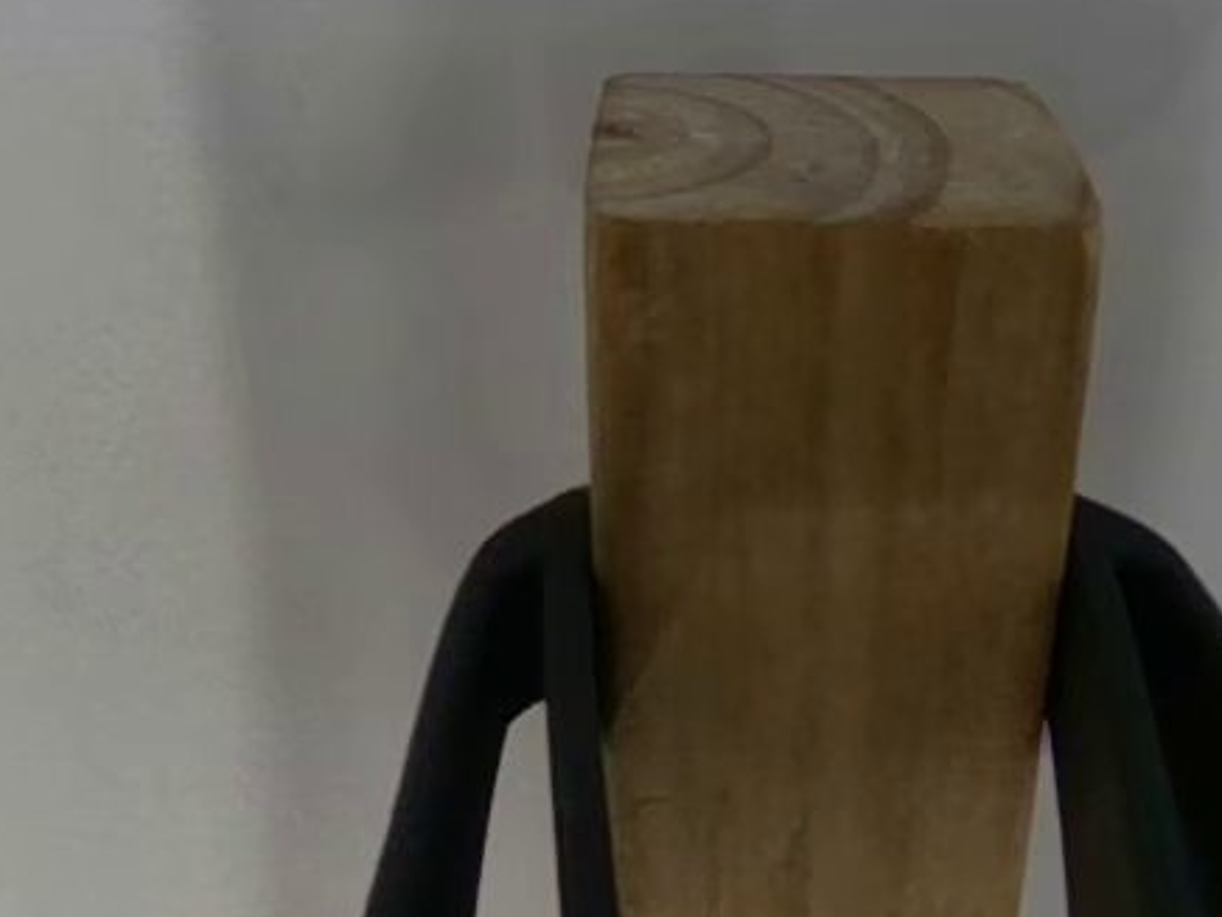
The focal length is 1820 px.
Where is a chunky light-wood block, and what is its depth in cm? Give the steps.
Position in the image: (831, 298)
Edge pixels: (592, 549), (1066, 549)
Size in pixels = 1066 - 592 = 474 px
Actual size: about 2.8 cm
Distance = focal length * actual size / size in pixels = 1820 * 2.8 / 474 = 10.8 cm
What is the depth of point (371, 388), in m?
0.141
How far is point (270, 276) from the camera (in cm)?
13.6
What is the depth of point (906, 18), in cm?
13.2
